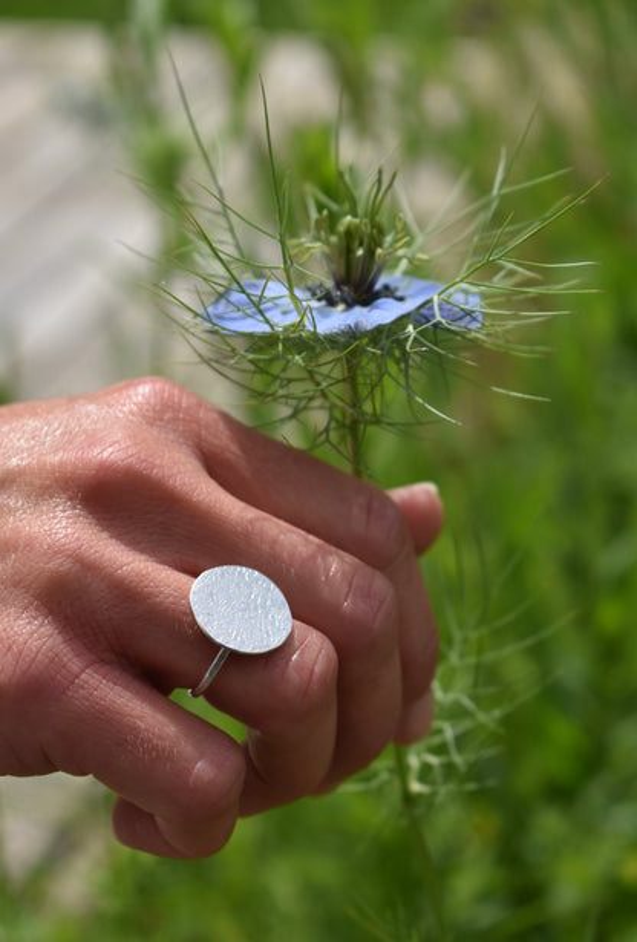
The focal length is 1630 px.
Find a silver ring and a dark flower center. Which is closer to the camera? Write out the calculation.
Silver ring: at (238, 614), depth ≈ 28.1 cm
Dark flower center: at (351, 296), depth ≈ 31.0 cm
Depths: 28.1 < 31.0
Closer to the camera: silver ring
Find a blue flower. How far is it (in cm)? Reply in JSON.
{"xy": [340, 317], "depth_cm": 29.7}
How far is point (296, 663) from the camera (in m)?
0.28
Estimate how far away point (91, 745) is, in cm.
28.0
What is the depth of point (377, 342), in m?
0.31
